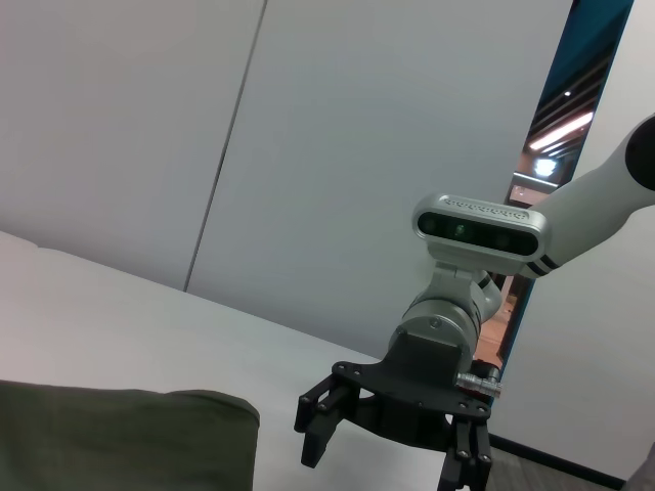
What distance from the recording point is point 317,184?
33.25 inches

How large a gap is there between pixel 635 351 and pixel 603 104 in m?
0.946

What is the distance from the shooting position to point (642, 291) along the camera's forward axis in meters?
2.361

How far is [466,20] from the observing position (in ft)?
2.616

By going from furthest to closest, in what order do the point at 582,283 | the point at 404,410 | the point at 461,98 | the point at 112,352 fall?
the point at 582,283 → the point at 461,98 → the point at 112,352 → the point at 404,410

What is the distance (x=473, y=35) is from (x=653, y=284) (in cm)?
191.8

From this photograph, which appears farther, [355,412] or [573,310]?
[573,310]

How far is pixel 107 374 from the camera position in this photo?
50.8 cm

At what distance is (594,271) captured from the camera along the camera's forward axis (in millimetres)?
2384

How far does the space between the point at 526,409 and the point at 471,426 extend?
2363mm

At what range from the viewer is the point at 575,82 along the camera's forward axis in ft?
9.935

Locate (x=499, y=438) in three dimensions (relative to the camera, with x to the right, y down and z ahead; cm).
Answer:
(71.6, 75.6, 251.3)

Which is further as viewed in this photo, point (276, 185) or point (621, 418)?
point (621, 418)

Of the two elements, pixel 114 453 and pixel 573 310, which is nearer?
pixel 114 453

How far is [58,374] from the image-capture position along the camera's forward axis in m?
0.480

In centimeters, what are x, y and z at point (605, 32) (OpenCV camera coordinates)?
(121.2, -92.8, 268.3)

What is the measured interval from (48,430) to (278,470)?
6.50 inches

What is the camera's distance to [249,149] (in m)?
0.850

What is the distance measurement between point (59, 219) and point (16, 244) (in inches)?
3.13

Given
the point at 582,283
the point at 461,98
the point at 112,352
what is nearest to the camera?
the point at 112,352

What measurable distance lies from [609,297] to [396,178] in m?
1.862

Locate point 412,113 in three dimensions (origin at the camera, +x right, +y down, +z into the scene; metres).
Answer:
(0.121, -0.179, 0.818)

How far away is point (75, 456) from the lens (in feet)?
1.044
